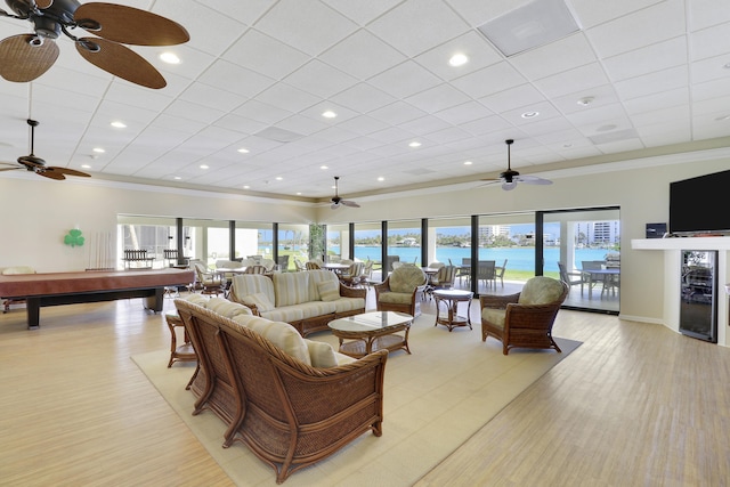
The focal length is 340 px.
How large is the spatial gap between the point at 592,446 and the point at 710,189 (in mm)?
4969

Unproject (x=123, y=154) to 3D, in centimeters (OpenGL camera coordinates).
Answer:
(-484, 178, -686)

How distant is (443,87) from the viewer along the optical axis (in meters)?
3.92

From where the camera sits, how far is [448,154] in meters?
6.88

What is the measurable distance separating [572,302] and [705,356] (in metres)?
3.26

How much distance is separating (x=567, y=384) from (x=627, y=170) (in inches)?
204

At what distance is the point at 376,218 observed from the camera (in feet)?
37.5

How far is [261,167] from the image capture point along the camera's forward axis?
311 inches

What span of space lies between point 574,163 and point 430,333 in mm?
4957

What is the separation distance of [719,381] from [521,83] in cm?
388

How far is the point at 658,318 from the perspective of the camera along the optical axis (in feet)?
21.0

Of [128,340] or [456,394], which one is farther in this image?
[128,340]

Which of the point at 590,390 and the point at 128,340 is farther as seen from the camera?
the point at 128,340

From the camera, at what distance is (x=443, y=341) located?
5.19m

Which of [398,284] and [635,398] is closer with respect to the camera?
[635,398]

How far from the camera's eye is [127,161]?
741 cm

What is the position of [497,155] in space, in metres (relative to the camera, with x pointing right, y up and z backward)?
(2.71, 1.79, -6.96)

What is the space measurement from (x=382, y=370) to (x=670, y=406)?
2.75 m

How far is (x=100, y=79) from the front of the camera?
3.72m

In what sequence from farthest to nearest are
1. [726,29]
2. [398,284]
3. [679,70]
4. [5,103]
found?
[398,284]
[5,103]
[679,70]
[726,29]

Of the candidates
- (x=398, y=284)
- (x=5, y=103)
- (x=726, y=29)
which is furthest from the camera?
(x=398, y=284)

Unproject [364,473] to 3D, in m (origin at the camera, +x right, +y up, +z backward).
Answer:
(0.00, -1.51, -2.24)

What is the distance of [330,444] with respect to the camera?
7.77 feet
